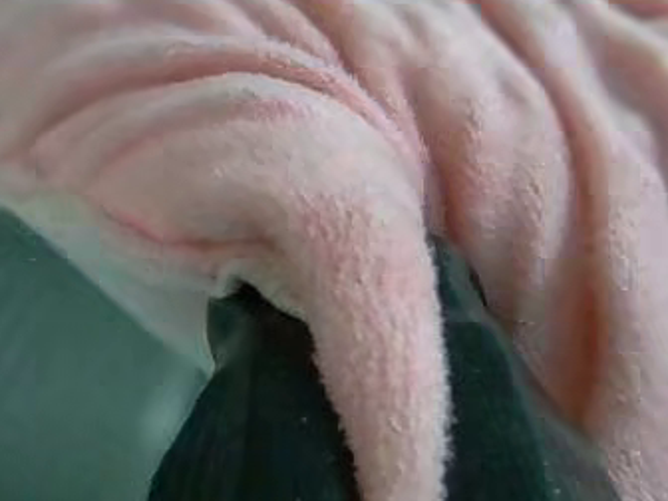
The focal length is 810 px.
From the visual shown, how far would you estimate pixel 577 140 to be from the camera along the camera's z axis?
114 millimetres

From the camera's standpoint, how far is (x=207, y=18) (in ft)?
0.385

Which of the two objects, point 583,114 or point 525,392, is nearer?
point 525,392

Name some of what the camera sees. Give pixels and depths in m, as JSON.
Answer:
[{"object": "pink fabric", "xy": [609, 148], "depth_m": 0.112}]

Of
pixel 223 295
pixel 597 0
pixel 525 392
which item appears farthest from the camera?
pixel 597 0

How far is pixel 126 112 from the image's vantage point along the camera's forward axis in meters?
0.105

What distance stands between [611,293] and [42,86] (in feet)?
0.281

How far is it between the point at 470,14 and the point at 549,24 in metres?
0.014

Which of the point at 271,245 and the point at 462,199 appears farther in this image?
the point at 462,199

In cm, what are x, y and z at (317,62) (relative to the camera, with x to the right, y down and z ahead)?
(-0.2, -2.5, 10.7)

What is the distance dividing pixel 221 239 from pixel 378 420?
31 mm

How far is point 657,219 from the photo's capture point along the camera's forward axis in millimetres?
107

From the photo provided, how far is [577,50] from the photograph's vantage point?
0.133 m

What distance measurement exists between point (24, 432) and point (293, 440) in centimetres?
55.0

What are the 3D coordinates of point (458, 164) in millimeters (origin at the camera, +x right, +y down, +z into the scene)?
(16, -11, 106)

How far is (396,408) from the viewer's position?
0.061 m

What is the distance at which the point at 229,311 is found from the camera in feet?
0.259

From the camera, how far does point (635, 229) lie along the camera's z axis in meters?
0.103
